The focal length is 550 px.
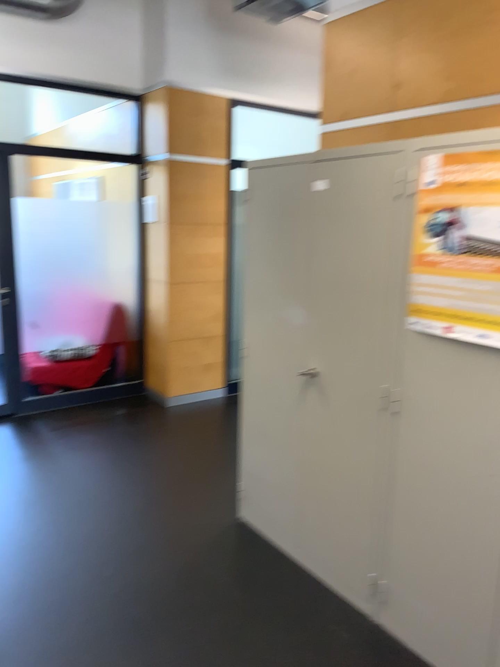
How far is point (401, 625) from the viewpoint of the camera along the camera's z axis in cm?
212

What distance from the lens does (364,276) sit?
2.12 m

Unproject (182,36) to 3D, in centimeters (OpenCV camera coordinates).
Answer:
(-53, -231, 442)

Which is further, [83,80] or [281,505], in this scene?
[83,80]

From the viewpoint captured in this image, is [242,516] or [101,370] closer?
[242,516]

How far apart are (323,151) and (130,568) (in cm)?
219

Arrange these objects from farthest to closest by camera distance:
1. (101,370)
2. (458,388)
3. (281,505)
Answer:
(101,370) → (281,505) → (458,388)

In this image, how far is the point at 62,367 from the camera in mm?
4738

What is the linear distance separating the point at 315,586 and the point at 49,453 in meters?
2.17

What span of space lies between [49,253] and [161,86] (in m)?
1.62

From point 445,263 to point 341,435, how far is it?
851mm

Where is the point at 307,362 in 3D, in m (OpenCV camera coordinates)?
(0.25, 0.16, 2.42)

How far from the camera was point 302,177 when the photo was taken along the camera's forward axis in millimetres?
2355

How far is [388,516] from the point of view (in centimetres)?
212

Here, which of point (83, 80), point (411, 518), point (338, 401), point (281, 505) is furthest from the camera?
point (83, 80)

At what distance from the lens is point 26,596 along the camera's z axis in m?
2.37

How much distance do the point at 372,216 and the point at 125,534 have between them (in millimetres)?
2012

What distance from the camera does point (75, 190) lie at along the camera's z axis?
182 inches

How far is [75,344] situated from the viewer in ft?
15.6

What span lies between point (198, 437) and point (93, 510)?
4.01ft

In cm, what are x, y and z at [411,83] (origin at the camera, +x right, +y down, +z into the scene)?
(72, -108, 246)

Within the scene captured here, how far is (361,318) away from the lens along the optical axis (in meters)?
2.14

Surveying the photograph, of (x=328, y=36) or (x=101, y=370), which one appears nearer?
(x=328, y=36)
